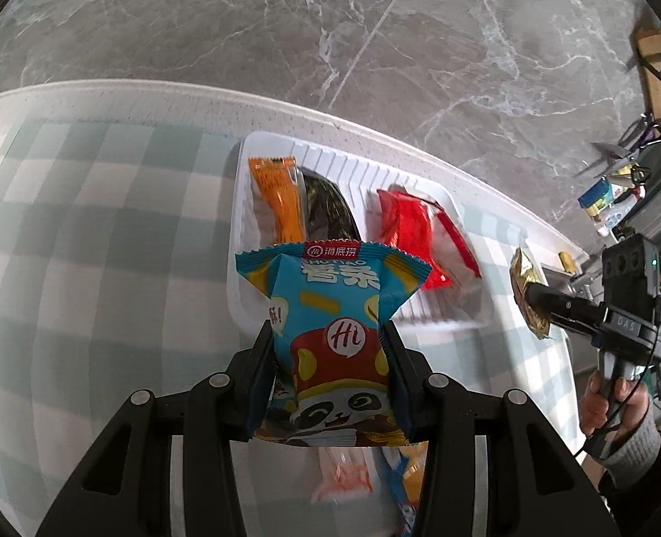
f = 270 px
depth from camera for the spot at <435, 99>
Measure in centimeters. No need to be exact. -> 24 centimeters
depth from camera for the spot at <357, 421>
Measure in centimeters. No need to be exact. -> 9 centimeters
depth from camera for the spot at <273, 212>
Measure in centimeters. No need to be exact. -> 21 centimeters
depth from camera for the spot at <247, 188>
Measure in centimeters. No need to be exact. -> 20 centimeters
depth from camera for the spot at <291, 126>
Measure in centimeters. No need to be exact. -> 25 centimeters
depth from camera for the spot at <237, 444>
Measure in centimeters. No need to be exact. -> 14 centimeters
